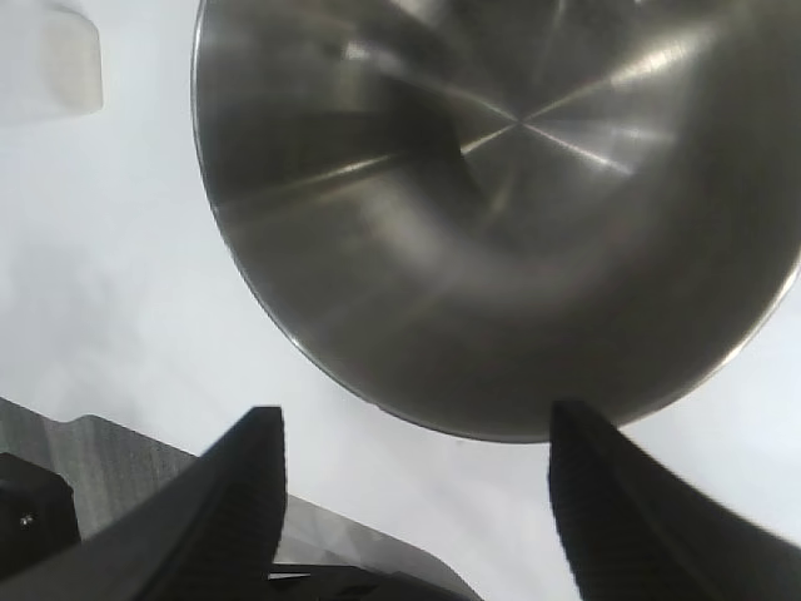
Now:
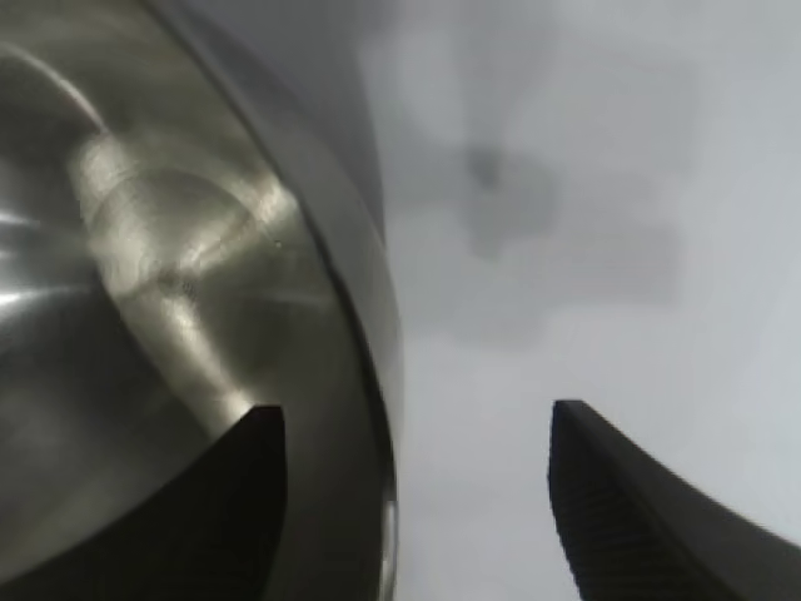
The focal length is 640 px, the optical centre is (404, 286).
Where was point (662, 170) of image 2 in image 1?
out of view
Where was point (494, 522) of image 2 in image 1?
out of view
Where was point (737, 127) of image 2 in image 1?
out of view
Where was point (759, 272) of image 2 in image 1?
out of view
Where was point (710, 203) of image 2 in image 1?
out of view
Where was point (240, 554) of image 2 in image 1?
on the gripper
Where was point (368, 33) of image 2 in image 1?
out of view
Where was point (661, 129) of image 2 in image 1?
out of view
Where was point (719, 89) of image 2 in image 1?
out of view
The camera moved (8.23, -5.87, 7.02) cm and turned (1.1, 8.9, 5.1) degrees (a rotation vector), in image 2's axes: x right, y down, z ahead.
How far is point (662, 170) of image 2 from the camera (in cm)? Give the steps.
Same point in image 1: out of view, so can't triangulate
Depth ≈ 13.8 cm
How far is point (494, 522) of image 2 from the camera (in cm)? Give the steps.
Same point in image 1: out of view, so can't triangulate
Depth ≈ 17.0 cm
